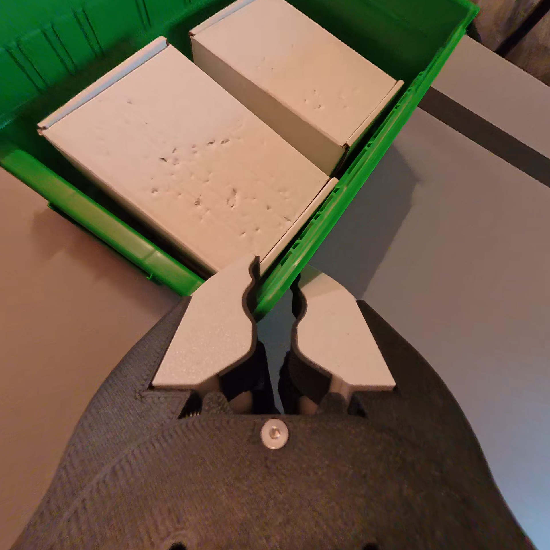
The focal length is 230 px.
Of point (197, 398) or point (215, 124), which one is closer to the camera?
point (197, 398)

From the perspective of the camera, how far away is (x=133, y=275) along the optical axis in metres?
0.183

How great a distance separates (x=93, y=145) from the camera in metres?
0.141

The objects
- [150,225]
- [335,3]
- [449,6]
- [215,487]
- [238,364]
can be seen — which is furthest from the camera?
[335,3]

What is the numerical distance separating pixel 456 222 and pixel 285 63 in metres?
0.229

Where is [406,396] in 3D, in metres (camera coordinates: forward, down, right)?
(0.061, 0.032, 0.035)

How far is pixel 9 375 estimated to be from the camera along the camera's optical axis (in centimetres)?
15.3

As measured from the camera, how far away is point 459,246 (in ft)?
0.792

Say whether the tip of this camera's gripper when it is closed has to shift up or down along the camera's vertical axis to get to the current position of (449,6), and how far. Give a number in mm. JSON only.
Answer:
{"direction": "up", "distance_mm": 196}

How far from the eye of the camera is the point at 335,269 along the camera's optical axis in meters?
0.212

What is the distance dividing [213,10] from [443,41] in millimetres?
199

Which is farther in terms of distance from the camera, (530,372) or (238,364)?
(530,372)

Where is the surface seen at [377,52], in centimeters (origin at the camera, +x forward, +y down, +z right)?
(21.6, -20.8, 9.6)

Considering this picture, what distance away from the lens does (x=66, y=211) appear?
0.139 metres

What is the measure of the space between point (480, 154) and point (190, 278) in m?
0.367

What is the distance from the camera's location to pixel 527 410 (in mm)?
205

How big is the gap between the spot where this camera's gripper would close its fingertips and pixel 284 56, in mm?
174

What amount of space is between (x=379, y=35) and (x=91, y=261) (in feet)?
1.034

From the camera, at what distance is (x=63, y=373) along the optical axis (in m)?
0.159

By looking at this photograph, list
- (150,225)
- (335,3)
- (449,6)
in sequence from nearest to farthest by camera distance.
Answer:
(150,225), (449,6), (335,3)

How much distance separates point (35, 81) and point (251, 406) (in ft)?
0.835

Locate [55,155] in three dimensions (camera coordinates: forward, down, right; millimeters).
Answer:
(169, -87, -161)

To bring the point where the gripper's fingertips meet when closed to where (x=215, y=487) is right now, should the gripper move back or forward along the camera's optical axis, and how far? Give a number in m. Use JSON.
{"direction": "back", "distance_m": 0.102}

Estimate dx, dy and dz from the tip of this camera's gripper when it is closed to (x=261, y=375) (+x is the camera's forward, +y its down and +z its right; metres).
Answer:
(0.031, 0.085, -0.010)

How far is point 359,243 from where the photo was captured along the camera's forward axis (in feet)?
0.734

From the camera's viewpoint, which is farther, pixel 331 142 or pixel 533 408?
pixel 533 408

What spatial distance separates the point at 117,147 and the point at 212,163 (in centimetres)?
5.8
